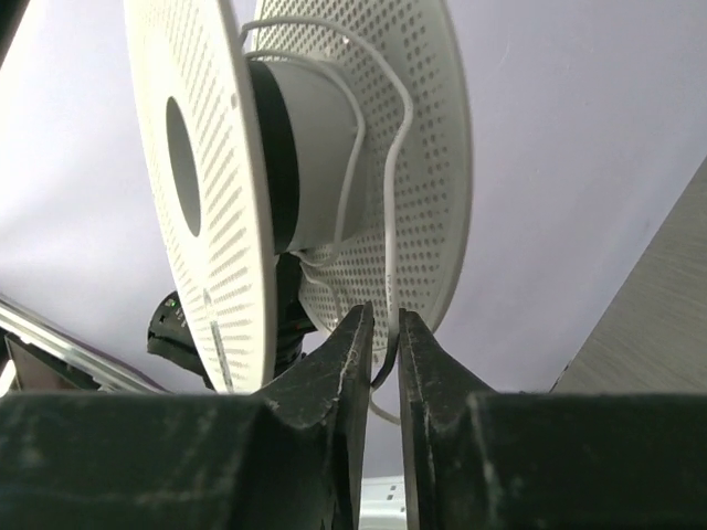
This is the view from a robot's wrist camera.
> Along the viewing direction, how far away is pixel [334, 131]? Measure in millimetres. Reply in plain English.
Pixel [334, 131] sits about 178 mm away.
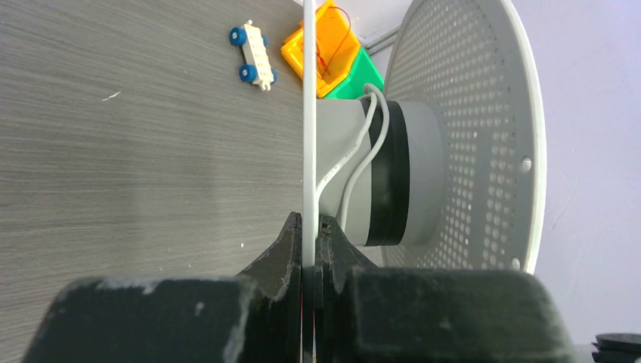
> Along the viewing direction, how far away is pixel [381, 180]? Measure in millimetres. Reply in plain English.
Pixel [381, 180] sits about 149 mm away.
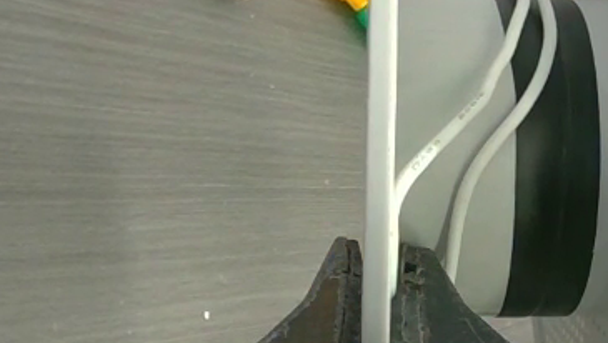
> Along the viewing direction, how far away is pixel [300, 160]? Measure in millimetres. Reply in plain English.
Pixel [300, 160] sits about 602 mm away.
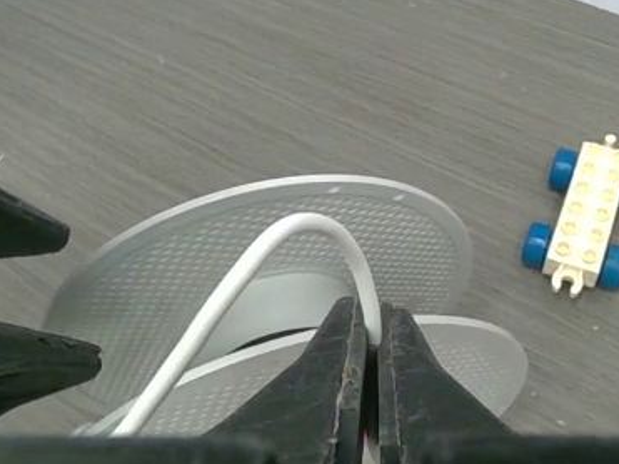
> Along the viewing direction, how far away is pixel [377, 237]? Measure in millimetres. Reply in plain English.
Pixel [377, 237] sits about 300 mm away.
